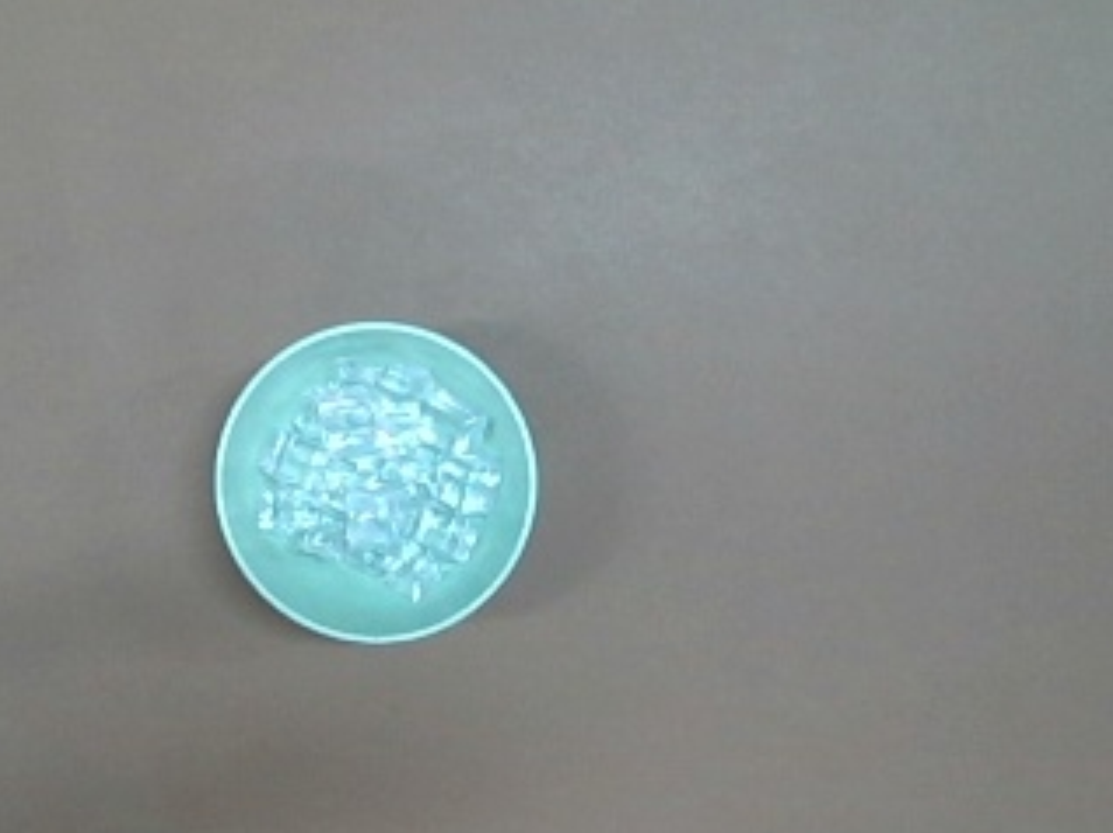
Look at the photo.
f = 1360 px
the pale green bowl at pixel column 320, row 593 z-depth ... 59 cm
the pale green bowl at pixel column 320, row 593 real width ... 14 cm
